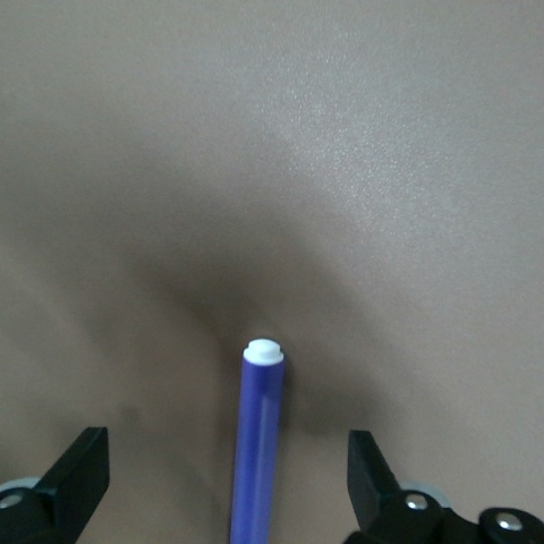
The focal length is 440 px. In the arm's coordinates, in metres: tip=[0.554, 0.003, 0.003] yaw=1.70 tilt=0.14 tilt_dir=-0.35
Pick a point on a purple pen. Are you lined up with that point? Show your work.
Purple pen: at (260, 442)
Going straight down, the gripper lands at: (232, 425)
Gap right in the picture ≈ 0.011 m
Gap up in the picture ≈ 0.001 m
Picture right, in the arm's axes = (cos(yaw), sin(yaw)) = (cos(1.70), sin(1.70)) = (-0.129, 0.992)
Picture up, in the arm's axes = (-sin(yaw), cos(yaw)) = (-0.992, -0.129)
Move = gap right × picture right + gap up × picture up = 0.011 × (-0.129, 0.992) + 0.001 × (-0.992, -0.129) = (-0.002, 0.011) m
New position = tip + move = (0.554, 0.003) + (-0.002, 0.011) = (0.552, 0.014) m
Distance to move = √((-0.002)² + 0.011²) = 0.011 m
Lined up (within 0.02 m)? 0.011 < 0.02, so yes
